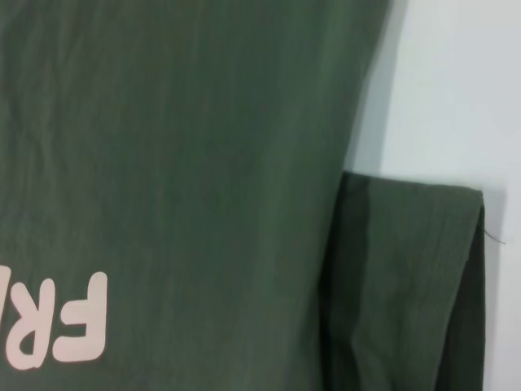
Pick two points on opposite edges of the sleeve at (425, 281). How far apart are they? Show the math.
Real span ≈ 6.7 cm
Endpoints: (321, 281), (483, 281)
Span in the image = 483 − 321 = 162 px
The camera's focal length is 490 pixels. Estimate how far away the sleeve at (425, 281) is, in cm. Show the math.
Distance = focal length × real span / span in the image = 490 × 6.7 / 162 = 20.3 cm
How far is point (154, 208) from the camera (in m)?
0.27
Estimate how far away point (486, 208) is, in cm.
20.8
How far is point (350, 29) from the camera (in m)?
0.26
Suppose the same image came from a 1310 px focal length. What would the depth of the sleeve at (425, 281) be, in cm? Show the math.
Distance = focal length × real span / span in the image = 1310 × 6.7 / 162 = 54.2 cm
